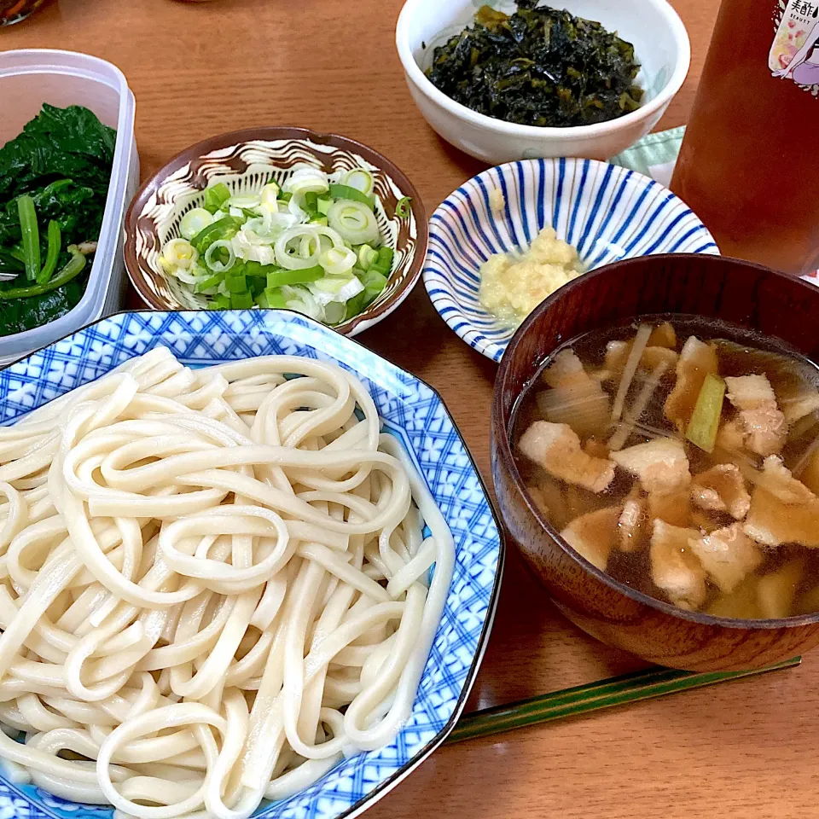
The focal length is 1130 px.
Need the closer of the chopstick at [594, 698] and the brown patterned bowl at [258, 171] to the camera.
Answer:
the chopstick
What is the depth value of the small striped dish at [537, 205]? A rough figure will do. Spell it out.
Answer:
forty-seven centimetres
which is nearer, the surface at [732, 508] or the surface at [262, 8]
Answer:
the surface at [732, 508]
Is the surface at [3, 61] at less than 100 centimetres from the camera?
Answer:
yep
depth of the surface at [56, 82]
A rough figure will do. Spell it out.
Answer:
fifty-one centimetres
